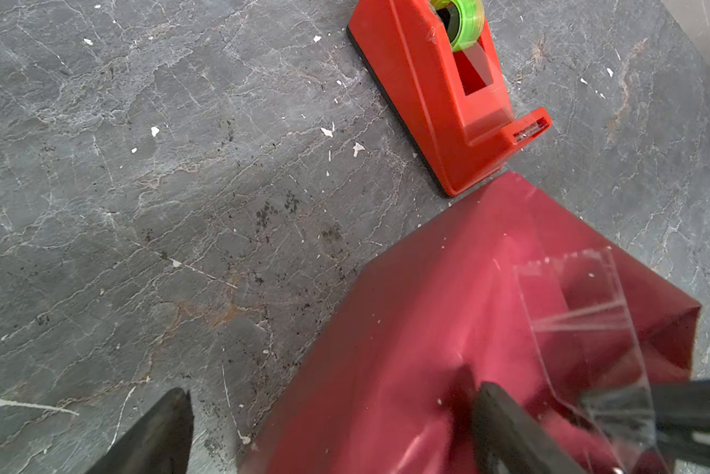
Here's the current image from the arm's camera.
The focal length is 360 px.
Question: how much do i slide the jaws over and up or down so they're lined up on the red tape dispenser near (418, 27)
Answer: Right 5.9 cm; up 7.7 cm.

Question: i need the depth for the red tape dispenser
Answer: 23.7 cm.

